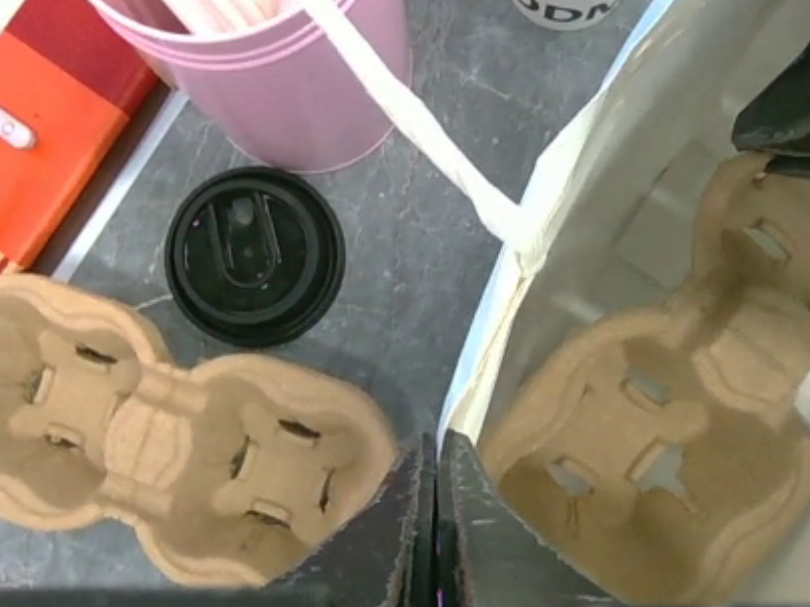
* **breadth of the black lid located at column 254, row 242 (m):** 0.09
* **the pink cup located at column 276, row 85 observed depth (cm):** 28
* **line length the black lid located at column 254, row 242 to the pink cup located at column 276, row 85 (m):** 0.11
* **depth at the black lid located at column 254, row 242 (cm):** 38
